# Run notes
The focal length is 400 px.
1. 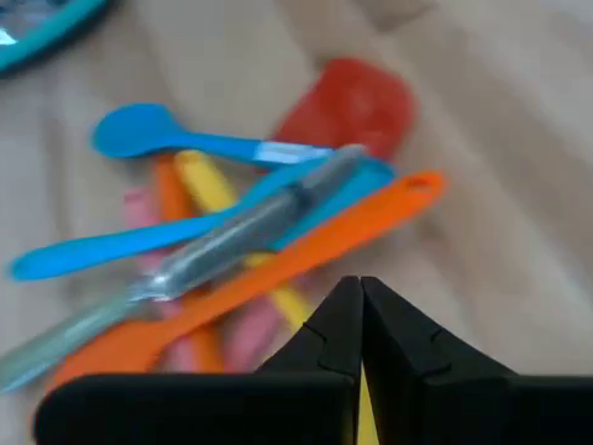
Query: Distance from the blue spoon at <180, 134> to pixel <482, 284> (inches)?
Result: approximately 7.1 inches
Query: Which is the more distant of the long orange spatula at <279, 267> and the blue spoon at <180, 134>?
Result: the blue spoon
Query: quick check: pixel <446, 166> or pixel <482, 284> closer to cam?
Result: pixel <482, 284>
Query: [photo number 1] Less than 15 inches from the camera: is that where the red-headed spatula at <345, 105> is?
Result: yes
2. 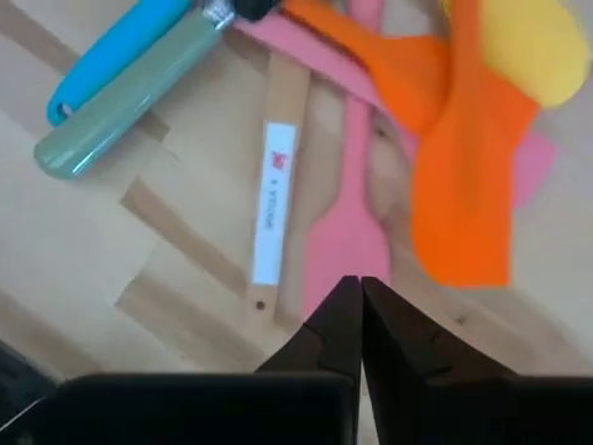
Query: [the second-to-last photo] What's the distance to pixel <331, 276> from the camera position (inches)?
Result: approximately 7.3 inches
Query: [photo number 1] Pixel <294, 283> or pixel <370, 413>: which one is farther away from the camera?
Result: pixel <294, 283>
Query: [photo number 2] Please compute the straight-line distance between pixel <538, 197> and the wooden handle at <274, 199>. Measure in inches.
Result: approximately 4.5 inches
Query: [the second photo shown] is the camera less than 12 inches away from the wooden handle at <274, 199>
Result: yes
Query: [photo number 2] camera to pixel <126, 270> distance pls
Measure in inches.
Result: approximately 7.7 inches
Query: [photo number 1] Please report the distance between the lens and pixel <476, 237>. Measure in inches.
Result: approximately 6.7 inches
